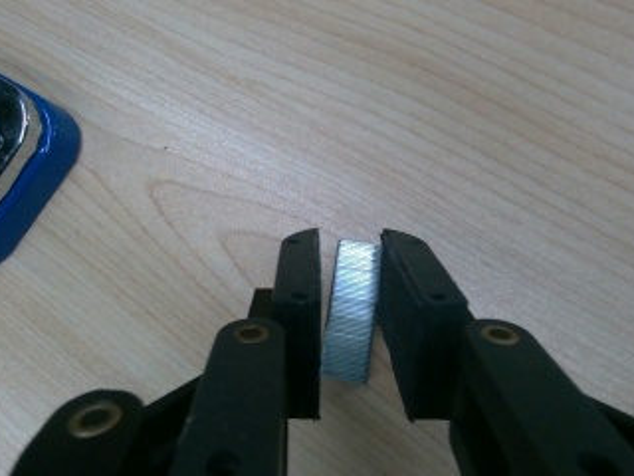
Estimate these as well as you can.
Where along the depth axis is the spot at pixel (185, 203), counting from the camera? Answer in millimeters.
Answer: 128 millimeters
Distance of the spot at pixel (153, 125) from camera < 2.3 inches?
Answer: No
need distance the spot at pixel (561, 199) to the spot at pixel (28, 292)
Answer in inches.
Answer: 6.1 inches
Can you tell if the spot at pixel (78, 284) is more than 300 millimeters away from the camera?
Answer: No
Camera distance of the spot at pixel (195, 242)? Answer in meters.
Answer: 0.125 meters
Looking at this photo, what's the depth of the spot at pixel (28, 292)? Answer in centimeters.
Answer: 12.5 centimeters
